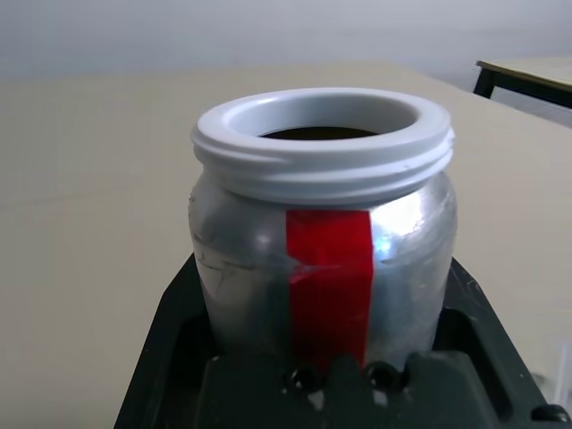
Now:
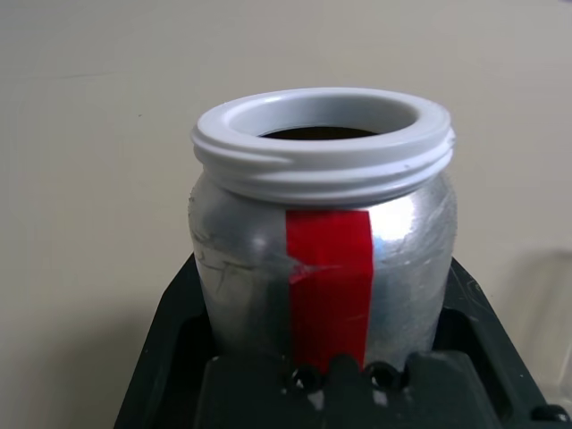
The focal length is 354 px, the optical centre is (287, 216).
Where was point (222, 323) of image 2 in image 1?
on the gripper
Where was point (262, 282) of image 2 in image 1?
on the gripper
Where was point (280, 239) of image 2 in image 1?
moved
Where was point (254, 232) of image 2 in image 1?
moved
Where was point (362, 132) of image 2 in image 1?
on the gripper
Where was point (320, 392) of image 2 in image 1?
on the gripper
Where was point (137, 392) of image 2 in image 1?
on the gripper
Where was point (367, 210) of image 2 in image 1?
moved
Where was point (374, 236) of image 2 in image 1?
moved
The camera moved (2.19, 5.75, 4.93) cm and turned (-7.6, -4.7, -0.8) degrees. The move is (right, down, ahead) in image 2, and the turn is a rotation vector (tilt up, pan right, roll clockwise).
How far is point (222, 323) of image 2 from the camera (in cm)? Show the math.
In image 1: it moves with the camera, so can't triangulate
Estimated depth ≈ 7.7 cm
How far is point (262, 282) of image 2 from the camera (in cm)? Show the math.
In image 1: it moves with the camera, so can't triangulate
Estimated depth ≈ 6.6 cm
